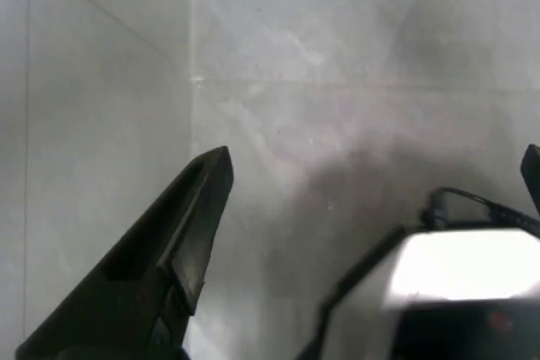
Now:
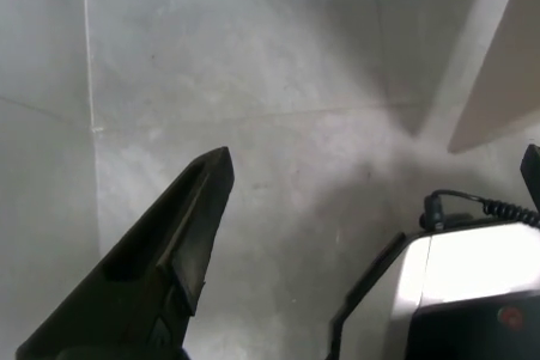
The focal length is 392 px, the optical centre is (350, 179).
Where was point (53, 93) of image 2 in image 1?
[170, 37]
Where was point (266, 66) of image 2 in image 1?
[374, 33]
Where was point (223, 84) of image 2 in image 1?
[328, 46]
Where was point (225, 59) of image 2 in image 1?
[334, 21]
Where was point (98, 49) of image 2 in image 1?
out of view
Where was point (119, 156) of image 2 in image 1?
[215, 108]
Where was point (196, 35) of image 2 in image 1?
out of view
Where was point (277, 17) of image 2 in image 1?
out of view
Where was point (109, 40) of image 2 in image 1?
out of view
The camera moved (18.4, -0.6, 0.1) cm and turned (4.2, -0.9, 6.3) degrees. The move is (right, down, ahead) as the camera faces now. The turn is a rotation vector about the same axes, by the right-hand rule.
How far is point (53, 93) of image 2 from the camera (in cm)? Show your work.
Match in image 1: (170, 37)
Lens distortion: small
With the camera's turn undone = (170, 37) rotated by (-4.2, 0.9, -6.3) degrees = (169, 89)
Shift in x = 169 - 53 = 116 px
Pixels from centre = 169 - 350 = -181 px
Depth = (focal length · move right - pixels from centre · move ahead) / shift = (392 · 18.4 - (-181) · 0.1) / 116 = (7212.8 - (-18.1)) / 116 = 7230.9 / 116 = 62.3 cm
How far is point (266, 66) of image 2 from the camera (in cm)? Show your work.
Match in image 1: (374, 33)
Lens distortion: small
With the camera's turn undone = (374, 33) rotated by (-4.2, 0.9, -6.3) degrees = (365, 63)
Shift in x = 365 - 266 = 99 px
Pixels from centre = 365 - 350 = 15 px
Depth = (focal length · move right - pixels from centre · move ahead) / shift = (392 · 18.4 - 15 · 0.1) / 99 = (7212.8 - 1.5) / 99 = 7211.3 / 99 = 72.8 cm
